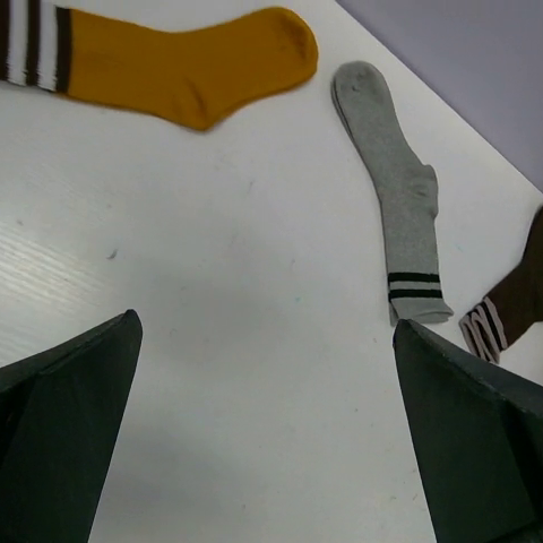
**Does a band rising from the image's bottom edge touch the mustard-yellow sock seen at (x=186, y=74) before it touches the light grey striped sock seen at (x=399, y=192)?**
No.

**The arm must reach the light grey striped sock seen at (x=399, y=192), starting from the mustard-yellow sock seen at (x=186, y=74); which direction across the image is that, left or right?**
Right.

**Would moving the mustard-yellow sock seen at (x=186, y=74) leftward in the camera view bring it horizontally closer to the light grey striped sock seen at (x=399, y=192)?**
No.

